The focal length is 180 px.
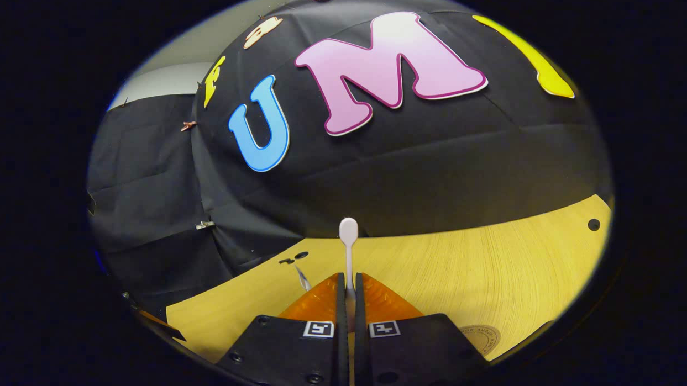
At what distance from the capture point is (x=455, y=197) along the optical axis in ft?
1.115

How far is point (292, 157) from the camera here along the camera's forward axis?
507 millimetres

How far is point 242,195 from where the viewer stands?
0.713m

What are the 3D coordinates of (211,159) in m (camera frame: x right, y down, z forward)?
(-0.694, -0.204, 0.736)

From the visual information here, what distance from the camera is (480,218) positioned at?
32.2cm

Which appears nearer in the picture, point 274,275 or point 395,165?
point 395,165

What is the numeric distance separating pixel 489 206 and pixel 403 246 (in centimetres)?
23.4

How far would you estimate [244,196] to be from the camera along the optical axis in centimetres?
70.8

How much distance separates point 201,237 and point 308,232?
2.151 ft

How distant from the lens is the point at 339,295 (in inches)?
3.79

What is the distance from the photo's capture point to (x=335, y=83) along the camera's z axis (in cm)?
34.4

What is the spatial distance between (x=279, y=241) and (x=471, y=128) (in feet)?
2.609

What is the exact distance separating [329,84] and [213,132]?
2.182ft

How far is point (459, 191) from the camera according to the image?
0.328m

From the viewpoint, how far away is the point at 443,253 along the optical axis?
293 millimetres

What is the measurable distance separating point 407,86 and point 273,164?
46.1 centimetres

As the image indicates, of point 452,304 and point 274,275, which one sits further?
point 274,275

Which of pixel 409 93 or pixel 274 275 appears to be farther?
pixel 274 275

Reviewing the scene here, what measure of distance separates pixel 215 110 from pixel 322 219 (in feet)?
2.482

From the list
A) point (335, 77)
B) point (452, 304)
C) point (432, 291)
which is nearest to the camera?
point (452, 304)

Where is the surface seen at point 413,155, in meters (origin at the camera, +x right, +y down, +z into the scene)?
(0.148, -0.091, 0.351)

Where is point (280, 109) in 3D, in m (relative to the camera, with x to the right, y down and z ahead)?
(-0.182, -0.276, 0.441)

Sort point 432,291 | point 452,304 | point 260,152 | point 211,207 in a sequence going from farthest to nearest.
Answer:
point 211,207, point 260,152, point 432,291, point 452,304
